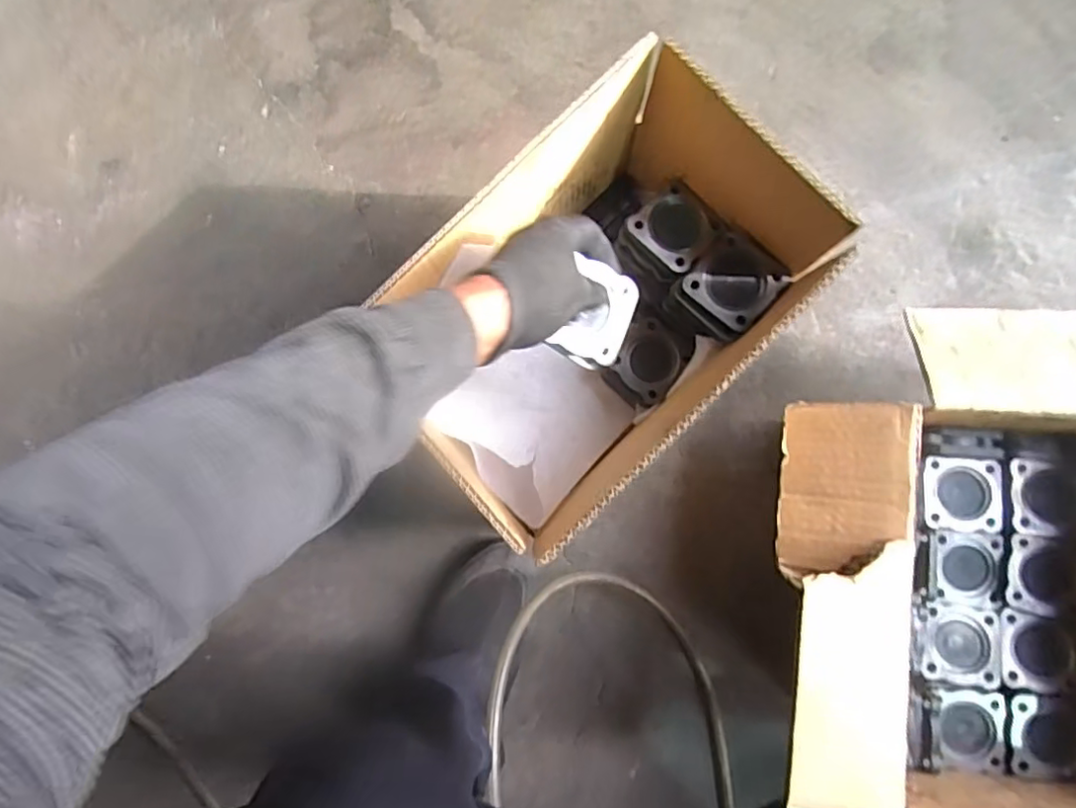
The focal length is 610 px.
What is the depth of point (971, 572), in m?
0.56
